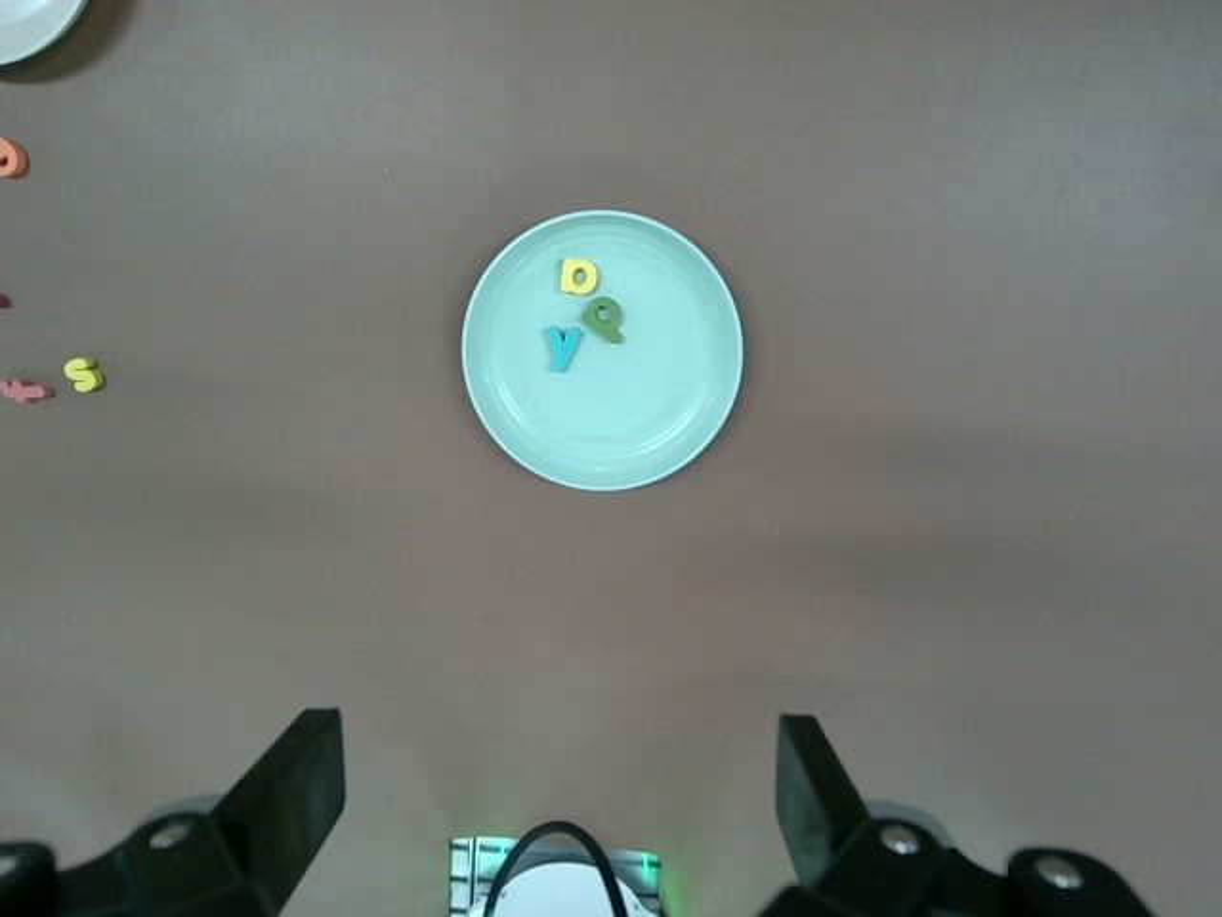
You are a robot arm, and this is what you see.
Would the green plate at (x=631, y=430) go between two walls 0.09 m apart? True or false?
false
